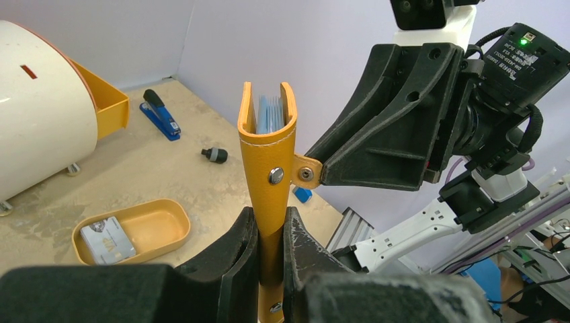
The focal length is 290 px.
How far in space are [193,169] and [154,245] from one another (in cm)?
22.8

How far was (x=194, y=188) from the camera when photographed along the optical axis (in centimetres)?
69.1

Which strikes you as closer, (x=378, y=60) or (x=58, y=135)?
(x=378, y=60)

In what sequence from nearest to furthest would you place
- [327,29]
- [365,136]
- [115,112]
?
[365,136]
[115,112]
[327,29]

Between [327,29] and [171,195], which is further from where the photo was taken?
[327,29]

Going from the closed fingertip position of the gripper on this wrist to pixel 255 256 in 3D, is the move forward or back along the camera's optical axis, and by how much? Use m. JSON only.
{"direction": "back", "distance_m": 0.065}

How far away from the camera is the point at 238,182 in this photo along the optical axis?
0.77 meters

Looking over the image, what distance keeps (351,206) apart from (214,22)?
687 mm

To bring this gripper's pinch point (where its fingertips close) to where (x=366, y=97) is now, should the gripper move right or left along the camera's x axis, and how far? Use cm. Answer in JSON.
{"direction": "right", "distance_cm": 6.3}

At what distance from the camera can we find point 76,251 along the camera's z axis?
45.2 cm

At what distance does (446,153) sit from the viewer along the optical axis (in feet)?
0.68

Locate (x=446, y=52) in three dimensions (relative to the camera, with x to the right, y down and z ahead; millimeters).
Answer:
(100, -71, 181)

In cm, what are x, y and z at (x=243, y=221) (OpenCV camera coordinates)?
(-1.8, 2.2, 11.2)

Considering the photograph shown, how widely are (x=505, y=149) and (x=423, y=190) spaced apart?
0.50m

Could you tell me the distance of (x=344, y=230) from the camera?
82.2cm

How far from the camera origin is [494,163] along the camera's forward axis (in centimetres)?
29.3

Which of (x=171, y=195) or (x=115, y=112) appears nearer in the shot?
(x=115, y=112)

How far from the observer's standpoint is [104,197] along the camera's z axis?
0.58 metres

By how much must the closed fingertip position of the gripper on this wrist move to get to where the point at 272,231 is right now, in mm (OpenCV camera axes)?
(1, 0, -39)

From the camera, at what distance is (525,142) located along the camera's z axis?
287mm

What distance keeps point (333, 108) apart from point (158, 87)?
0.55m

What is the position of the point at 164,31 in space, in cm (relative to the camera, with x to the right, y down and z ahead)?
(-36.4, -38.4, 83.4)

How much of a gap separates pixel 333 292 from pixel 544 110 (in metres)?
0.80

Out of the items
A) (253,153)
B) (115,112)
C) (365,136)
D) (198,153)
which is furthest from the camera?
(198,153)

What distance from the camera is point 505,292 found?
3.468ft

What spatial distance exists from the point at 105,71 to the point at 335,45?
601mm

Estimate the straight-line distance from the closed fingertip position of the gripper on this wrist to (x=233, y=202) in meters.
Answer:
0.59
